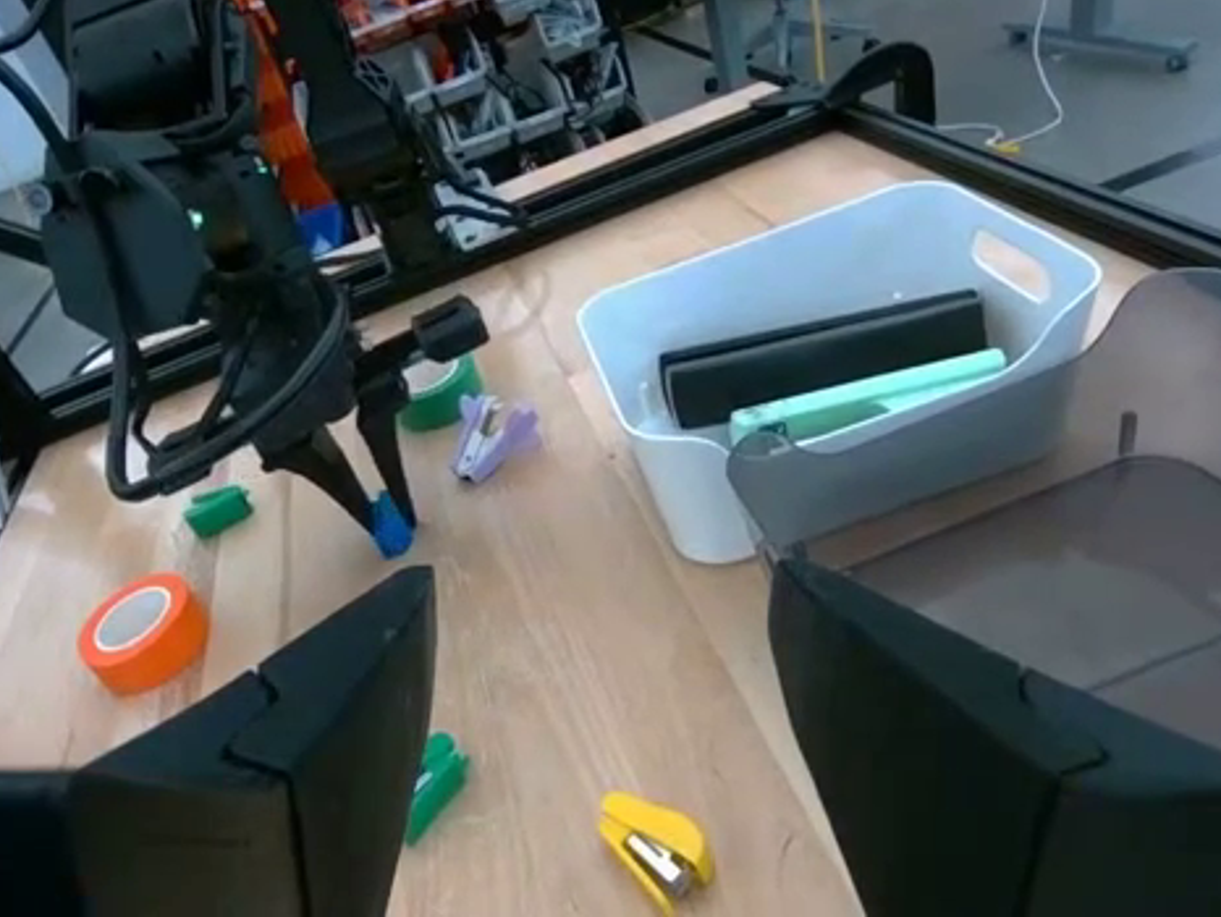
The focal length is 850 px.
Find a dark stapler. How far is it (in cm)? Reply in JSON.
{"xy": [826, 360], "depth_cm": 39.8}
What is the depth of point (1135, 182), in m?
2.083
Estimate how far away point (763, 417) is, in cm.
38.6
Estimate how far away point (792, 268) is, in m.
0.438
